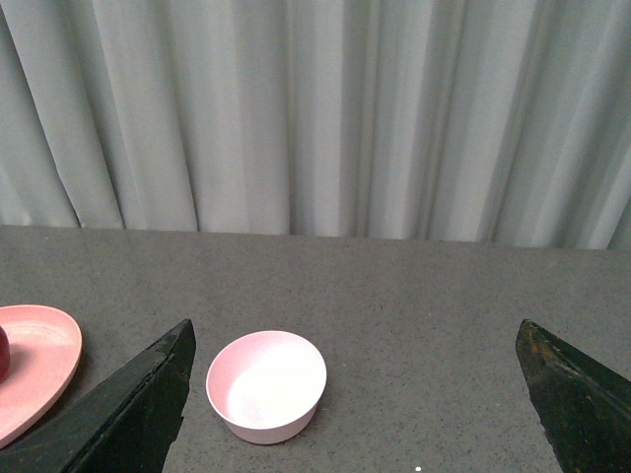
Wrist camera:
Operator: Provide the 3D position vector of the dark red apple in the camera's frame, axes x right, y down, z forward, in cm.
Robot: (-34.7, 13.0, 43.5)
